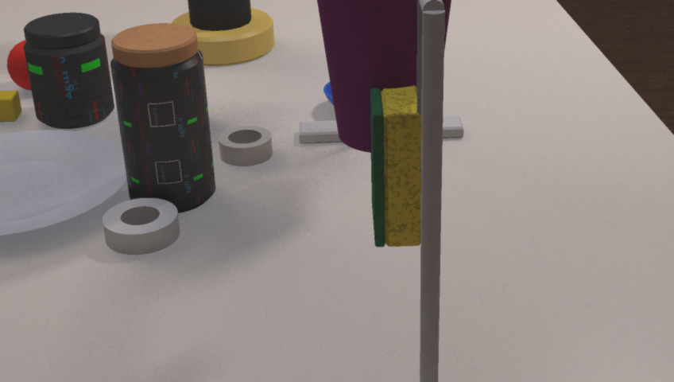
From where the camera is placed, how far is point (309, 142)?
99.5 centimetres

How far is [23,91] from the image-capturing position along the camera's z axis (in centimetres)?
114.2

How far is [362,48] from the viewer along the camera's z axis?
1.908 feet

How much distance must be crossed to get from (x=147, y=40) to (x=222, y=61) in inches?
14.22

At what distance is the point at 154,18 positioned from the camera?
1.357 m

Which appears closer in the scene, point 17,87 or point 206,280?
point 206,280

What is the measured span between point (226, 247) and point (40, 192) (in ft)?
0.660

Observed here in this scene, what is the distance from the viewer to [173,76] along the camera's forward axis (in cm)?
81.8

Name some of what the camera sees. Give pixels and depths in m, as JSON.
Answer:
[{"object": "jar", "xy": [68, 70], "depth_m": 1.011}]

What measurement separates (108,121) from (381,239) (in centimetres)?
54.2

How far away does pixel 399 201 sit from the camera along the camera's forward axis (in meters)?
0.585

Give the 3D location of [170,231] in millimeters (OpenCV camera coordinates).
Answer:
(-135, 33, 828)

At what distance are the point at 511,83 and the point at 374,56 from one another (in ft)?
1.847

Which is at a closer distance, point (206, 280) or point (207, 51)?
point (206, 280)

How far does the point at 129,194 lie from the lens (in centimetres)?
89.4

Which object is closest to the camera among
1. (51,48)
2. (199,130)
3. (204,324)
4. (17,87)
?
(204,324)

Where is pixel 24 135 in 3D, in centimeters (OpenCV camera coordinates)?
(-30.6, -5.4, 99.8)

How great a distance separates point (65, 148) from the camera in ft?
3.213
